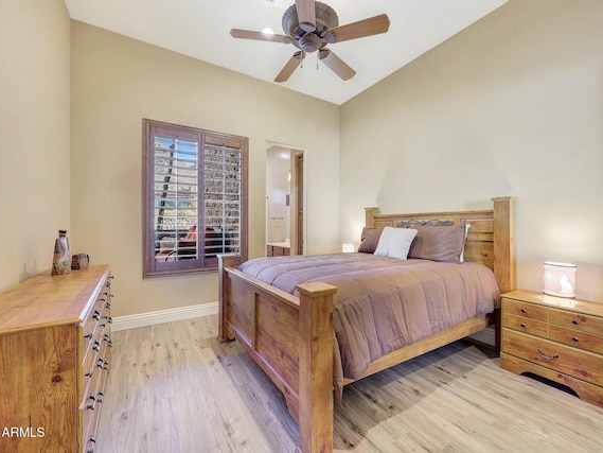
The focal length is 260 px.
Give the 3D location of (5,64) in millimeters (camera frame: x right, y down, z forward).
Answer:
(-1648, -906, 1519)

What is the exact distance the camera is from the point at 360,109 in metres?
4.35

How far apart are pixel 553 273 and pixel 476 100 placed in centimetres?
188

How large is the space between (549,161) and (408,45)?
2.03 meters

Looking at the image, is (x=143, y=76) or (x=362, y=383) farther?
(x=143, y=76)

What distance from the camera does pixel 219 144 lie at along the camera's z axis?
3552mm

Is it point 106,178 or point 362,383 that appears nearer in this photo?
point 362,383

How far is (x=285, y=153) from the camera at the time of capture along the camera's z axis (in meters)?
6.79

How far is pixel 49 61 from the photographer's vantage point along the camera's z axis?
218 cm

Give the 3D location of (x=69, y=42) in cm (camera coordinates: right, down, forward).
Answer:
(-235, -186, 275)

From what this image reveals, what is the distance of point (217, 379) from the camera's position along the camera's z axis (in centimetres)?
205

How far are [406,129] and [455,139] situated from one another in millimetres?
737

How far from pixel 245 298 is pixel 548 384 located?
7.94ft

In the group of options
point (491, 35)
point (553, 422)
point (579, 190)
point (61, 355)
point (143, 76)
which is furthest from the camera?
point (143, 76)

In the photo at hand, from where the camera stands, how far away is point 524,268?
95.3 inches

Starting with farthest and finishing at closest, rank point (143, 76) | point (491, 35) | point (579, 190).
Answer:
point (143, 76) > point (491, 35) > point (579, 190)

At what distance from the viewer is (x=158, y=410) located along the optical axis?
5.65ft

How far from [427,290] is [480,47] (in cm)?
269

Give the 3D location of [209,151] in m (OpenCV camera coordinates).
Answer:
(-1.20, -0.98, 3.48)

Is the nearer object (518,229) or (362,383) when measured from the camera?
(362,383)

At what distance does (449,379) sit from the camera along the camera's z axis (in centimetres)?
203

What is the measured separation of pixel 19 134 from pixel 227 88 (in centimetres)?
248

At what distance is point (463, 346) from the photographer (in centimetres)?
263
